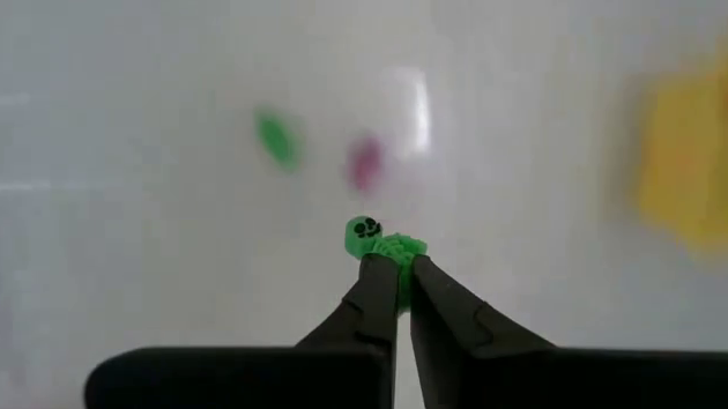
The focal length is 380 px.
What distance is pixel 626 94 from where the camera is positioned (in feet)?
0.806

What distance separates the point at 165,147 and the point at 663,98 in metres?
0.308

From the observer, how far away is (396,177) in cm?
24.6

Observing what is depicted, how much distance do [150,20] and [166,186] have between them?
0.098m

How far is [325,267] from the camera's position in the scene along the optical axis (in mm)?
254

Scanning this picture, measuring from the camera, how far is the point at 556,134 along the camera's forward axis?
0.248 metres

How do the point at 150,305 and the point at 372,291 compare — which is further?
the point at 150,305

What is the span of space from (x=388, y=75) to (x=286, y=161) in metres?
0.083

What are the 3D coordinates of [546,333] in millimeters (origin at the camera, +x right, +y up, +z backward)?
(135, -96, -276)

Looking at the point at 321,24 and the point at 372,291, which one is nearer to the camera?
the point at 372,291

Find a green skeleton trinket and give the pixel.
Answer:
(383, 243)

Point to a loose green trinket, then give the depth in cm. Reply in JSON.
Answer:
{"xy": [275, 138], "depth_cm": 23.4}

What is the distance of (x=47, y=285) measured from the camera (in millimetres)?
244

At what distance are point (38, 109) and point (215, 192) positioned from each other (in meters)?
0.112

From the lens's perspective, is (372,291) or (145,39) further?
(145,39)

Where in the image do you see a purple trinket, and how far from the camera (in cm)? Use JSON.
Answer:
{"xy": [364, 162], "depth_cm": 24.2}

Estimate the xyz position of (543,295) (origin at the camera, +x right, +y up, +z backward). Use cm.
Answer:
(13.0, -6.6, -27.0)

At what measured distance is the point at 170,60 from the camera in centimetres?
22.3

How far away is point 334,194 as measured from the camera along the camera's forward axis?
245 millimetres

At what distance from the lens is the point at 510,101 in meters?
0.242
